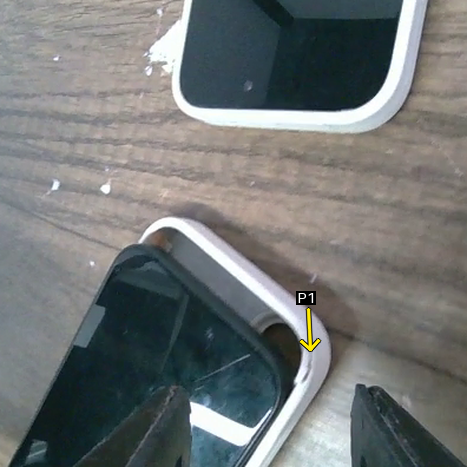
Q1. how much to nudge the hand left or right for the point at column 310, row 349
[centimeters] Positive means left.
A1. -1.0

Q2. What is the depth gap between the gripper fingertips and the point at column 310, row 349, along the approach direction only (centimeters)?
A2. 2.6

